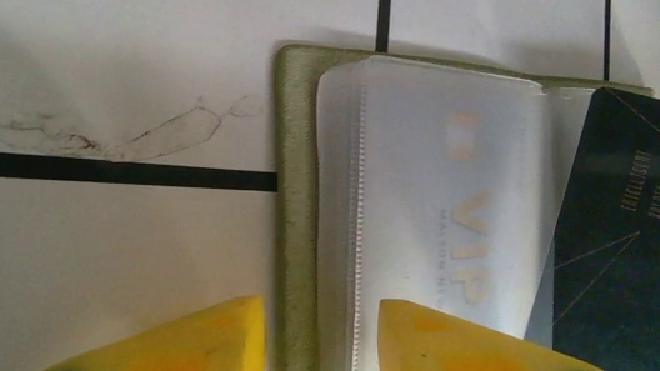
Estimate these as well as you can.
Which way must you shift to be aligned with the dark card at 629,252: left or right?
Right.
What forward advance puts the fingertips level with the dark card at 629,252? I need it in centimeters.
2.6 cm.
